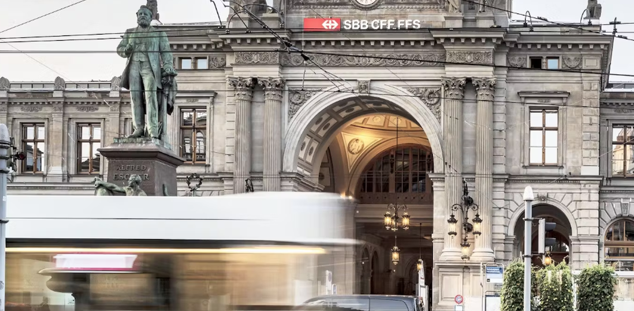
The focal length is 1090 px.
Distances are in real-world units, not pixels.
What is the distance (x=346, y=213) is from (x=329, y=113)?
3382 centimetres

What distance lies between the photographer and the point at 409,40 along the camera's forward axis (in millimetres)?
50331

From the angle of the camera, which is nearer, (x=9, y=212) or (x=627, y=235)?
(x=9, y=212)

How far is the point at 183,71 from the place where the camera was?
5378cm

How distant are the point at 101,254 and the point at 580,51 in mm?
36335

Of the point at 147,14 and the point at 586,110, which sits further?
the point at 586,110

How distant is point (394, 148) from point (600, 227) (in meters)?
19.9

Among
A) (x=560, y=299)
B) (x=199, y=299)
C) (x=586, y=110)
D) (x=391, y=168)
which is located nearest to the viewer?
(x=199, y=299)

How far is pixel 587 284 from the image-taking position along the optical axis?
28.6 metres

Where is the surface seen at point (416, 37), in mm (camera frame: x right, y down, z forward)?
(4637, -5439, 50293)

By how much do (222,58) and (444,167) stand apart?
1216 cm

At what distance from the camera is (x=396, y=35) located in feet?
165

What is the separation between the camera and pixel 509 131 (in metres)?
51.3

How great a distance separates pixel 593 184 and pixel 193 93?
1982 centimetres

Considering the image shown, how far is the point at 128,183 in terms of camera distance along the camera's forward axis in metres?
27.6

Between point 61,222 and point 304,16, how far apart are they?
3394cm

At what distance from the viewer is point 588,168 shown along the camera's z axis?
51126 mm

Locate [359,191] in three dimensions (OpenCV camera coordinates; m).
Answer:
(2.73, 2.31, 70.37)

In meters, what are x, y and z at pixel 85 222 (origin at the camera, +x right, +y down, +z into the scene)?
(-3.94, 1.14, 18.58)

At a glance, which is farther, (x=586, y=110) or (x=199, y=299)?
(x=586, y=110)

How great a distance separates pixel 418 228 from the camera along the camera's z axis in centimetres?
7150

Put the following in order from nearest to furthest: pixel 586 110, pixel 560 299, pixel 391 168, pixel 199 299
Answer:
1. pixel 199 299
2. pixel 560 299
3. pixel 586 110
4. pixel 391 168

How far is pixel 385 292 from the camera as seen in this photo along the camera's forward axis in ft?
252
